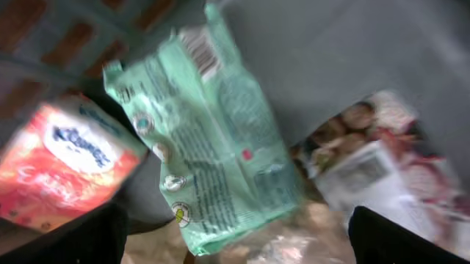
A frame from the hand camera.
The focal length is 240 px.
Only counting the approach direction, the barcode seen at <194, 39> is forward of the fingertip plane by 7 cm.
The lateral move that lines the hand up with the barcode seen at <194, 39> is 2 cm to the left.
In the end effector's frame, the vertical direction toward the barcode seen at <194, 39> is up.
